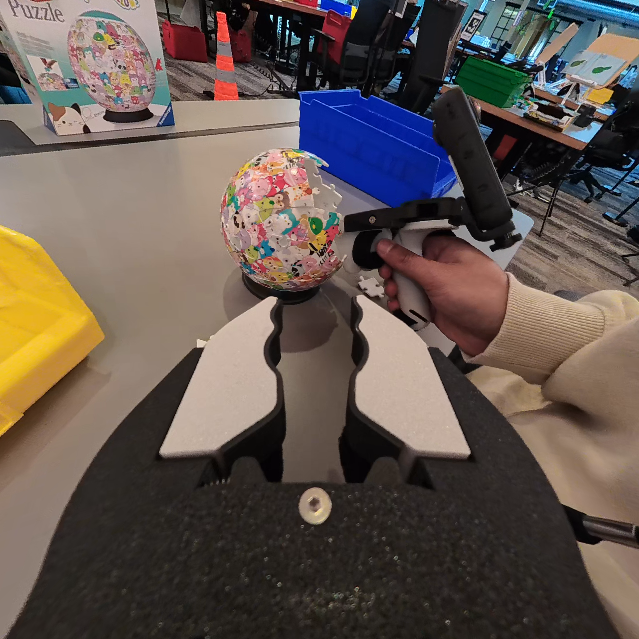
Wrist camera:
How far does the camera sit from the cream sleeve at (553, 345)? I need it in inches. Depth: 8.4 in.
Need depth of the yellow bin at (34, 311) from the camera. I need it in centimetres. 18.9 cm from the camera.
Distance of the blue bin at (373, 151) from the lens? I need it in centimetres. The blue bin at (373, 151) sits about 45.1 cm away.
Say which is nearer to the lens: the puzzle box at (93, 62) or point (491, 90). I'd say the puzzle box at (93, 62).
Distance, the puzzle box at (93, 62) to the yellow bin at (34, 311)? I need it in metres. It's about 0.439 m.
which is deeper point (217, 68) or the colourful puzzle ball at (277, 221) I'd go with point (217, 68).
